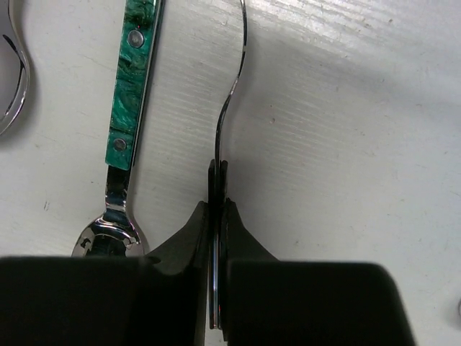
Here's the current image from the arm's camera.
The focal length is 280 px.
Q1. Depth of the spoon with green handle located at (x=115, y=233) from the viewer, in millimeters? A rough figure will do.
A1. Approximately 152 mm.

